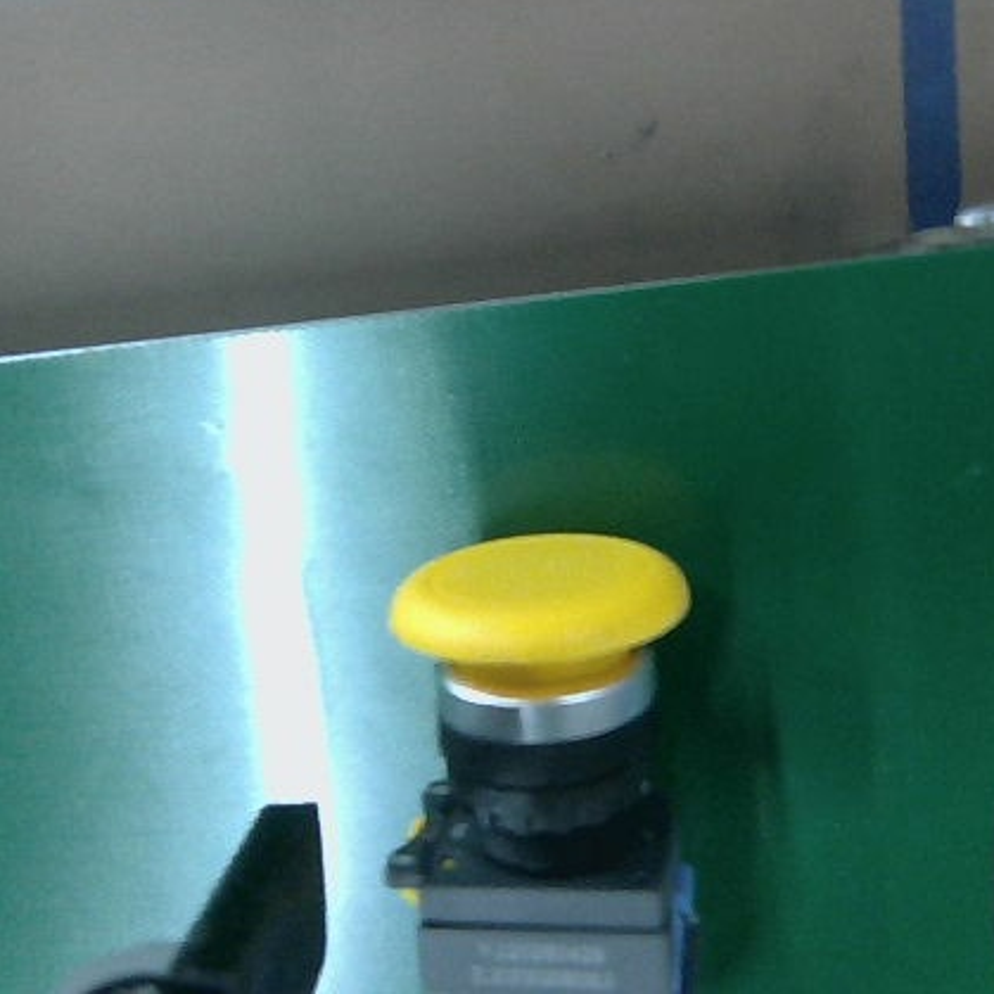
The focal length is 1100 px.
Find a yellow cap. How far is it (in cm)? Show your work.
Location: (532, 615)
Endpoints: (392, 615), (682, 615)
Size in the image = 682 - 392 = 290 px
Actual size ~ 4.0 cm
Distance from the camera = focal length * actual size / size in the image = 1100 * 4.0 / 290 = 15.2 cm
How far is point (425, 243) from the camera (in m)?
0.23
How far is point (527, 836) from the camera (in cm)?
15.0
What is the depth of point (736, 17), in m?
0.22
